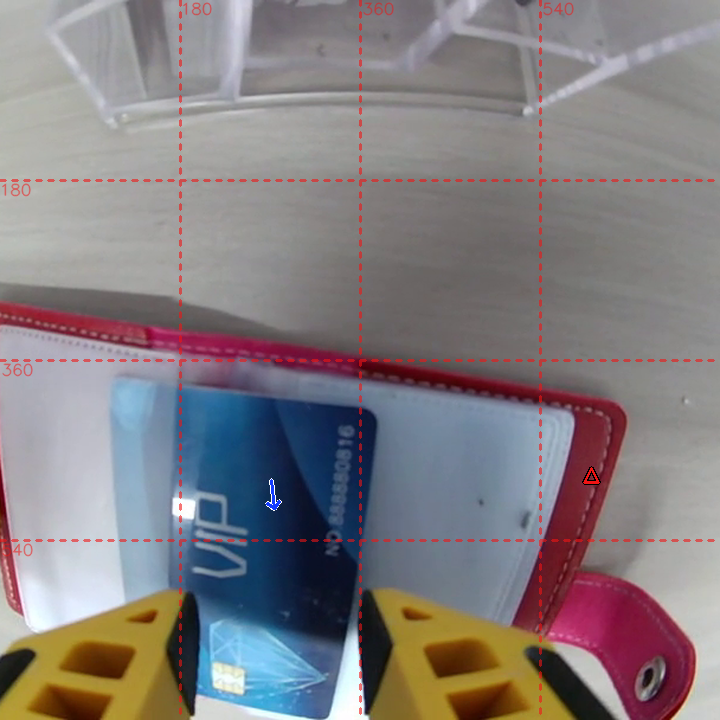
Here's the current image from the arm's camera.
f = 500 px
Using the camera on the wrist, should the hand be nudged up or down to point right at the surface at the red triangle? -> Up
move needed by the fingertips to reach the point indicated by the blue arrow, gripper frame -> Left by 0.2 inches, then up by 0.6 inches, then forward by 0.6 inches
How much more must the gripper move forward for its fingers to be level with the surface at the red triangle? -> 0.4 inches
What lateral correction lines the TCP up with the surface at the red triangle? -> Right by 2.4 inches
